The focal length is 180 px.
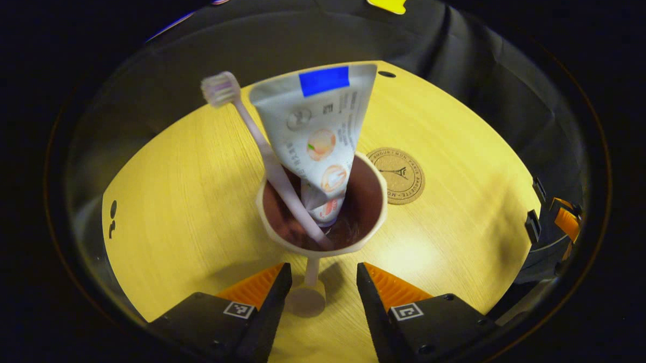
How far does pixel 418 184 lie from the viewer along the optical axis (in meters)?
0.210

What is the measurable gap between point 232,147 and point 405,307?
28.8 cm

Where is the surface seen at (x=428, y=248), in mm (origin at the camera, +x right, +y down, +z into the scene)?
(129, 91, 168)

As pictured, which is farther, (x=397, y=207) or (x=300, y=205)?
(x=397, y=207)

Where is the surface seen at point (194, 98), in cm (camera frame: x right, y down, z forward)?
(-27.6, -21.0, 25.3)

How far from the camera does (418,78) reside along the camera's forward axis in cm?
40.4

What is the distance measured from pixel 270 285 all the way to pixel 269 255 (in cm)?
7.8

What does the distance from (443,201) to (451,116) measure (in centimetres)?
27.6

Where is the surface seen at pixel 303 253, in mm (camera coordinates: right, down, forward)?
(-11, 42, 83)

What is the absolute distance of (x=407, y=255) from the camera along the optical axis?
0.165m

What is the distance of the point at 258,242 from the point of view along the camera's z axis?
6.79 inches

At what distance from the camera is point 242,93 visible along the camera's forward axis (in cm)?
31.1

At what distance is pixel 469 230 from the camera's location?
175 millimetres

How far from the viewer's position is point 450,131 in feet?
0.898

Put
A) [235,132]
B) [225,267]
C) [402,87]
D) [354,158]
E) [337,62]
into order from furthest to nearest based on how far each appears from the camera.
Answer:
[337,62] → [402,87] → [235,132] → [225,267] → [354,158]

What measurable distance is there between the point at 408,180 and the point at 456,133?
21.0 cm

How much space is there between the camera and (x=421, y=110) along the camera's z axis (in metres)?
0.300

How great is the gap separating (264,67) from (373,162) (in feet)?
1.122

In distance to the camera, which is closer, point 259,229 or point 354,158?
point 354,158

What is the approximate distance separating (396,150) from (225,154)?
25.8 centimetres

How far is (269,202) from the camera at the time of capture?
10.4 centimetres

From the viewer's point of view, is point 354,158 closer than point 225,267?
Yes

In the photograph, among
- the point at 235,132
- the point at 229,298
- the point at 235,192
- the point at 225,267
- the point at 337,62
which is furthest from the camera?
the point at 337,62
